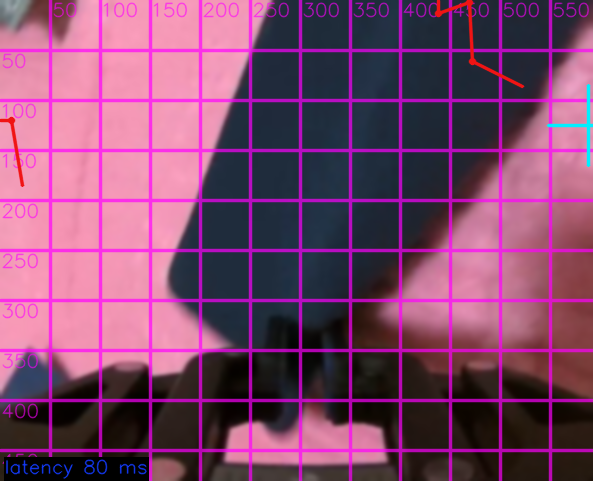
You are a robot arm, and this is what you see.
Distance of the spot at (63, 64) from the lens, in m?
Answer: 0.410 m
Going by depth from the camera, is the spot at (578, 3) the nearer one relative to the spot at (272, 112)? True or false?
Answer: true
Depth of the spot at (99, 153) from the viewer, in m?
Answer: 0.338 m
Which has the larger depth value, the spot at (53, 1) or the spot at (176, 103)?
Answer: the spot at (53, 1)
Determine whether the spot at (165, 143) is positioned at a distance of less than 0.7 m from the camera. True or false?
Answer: true
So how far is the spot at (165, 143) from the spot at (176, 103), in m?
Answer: 0.025 m
